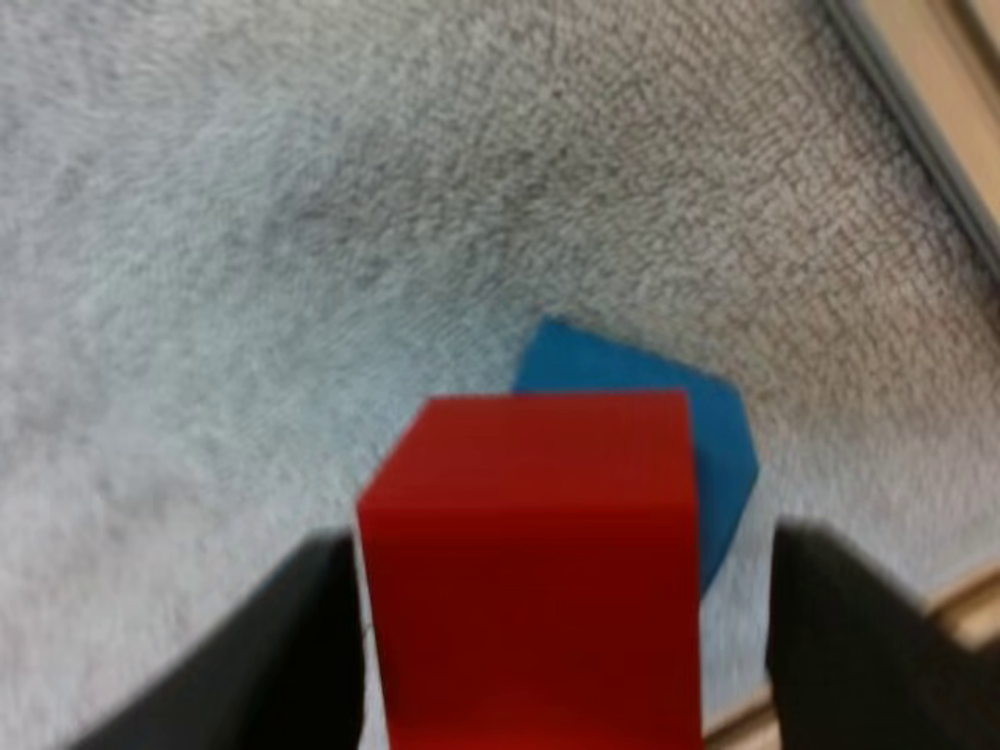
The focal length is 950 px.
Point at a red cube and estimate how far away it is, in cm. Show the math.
Location: (532, 580)
Edges: (366, 573), (698, 570)
Size in the image = sqrt((698 - 366)^2 + (573 - 570)^2) = 332 px
Physical size ≈ 3.6 cm
Depth = focal length * physical size / size in the image = 950 * 3.6 / 332 = 10.3 cm
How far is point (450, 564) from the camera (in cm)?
10.4
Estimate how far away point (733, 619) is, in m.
0.210
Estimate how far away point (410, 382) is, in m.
0.191
